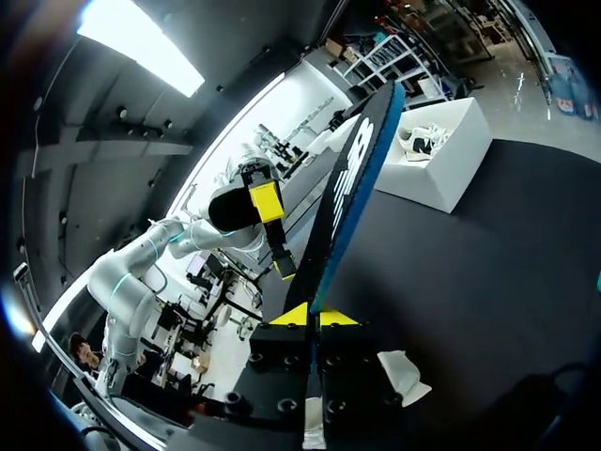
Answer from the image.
Input: Does the camera see point (469, 218) from a shorter distance than point (214, 337)? Answer in JSON.
Output: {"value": true}
Input: Is point (302, 222) nearer to the point the photo was taken from than the shoebox at (441, 178)? Answer in JSON.
Output: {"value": false}
Input: I wonder if point (242, 308) is further away from the camera than point (411, 192). Answer in JSON.
Output: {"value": true}
Input: Tell me the distance between the camera and point (285, 179). Give it in m. Answer in JSON.
Output: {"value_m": 4.04}
Input: distance between the shoebox at (441, 178) and point (185, 338) (m)? Answer in JSON.
Output: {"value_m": 5.23}
